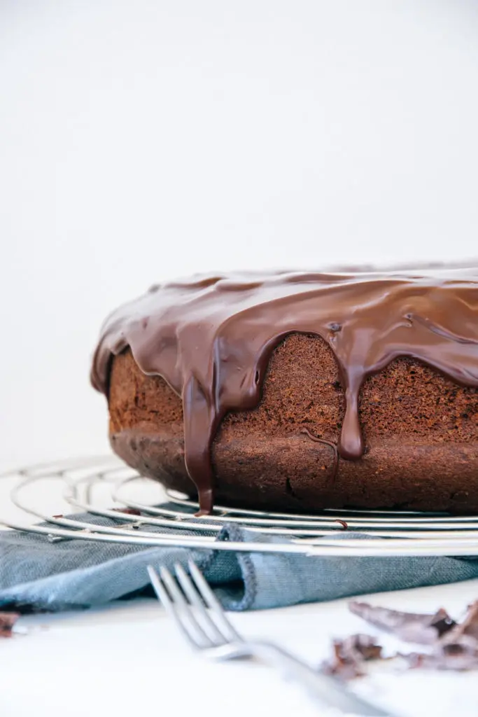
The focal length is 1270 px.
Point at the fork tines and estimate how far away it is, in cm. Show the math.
Location: (192, 605)
Endpoints: (150, 565), (225, 643)
Size in the image = √((225 − 150)² + (643 − 565)²) = 108 px
True size ≈ 3.4 cm
Depth = focal length × true size / size in the image = 1270 × 3.4 / 108 = 40.0 cm
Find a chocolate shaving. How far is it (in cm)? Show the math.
Location: (406, 622)
Endpoints: (350, 609), (448, 631)
Size in the image = √((448 − 350)² + (631 − 609)²) = 100 px
True size ≈ 3.1 cm
Depth = focal length × true size / size in the image = 1270 × 3.1 / 100 = 39.4 cm
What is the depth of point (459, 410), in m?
0.506
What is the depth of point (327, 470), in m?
0.518
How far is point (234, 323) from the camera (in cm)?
51.6
